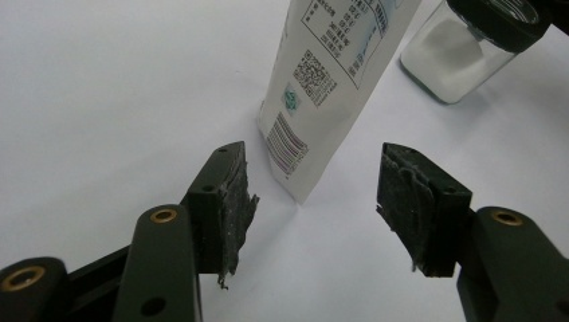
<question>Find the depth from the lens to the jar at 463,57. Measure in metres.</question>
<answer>The camera is 0.237 m from the jar at 463,57.</answer>
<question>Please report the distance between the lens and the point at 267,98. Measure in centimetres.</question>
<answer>16.5 cm, roughly.</answer>
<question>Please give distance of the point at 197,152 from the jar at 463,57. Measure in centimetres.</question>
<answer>Estimated: 22.3 cm.</answer>
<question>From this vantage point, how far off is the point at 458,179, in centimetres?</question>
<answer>It's roughly 22.9 cm from the lens.</answer>
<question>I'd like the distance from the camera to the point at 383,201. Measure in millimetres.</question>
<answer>103 mm or so.</answer>
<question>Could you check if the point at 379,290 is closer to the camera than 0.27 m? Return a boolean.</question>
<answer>true</answer>
